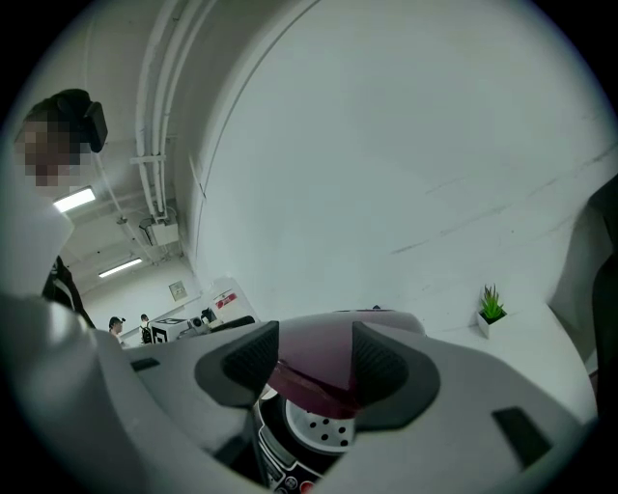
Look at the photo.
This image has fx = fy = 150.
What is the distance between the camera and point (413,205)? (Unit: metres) 0.311
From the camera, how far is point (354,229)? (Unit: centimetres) 43.2
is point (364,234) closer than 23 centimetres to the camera nope
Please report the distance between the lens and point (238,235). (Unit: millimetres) 947
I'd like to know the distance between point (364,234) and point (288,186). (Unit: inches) 13.7
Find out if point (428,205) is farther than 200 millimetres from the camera yep
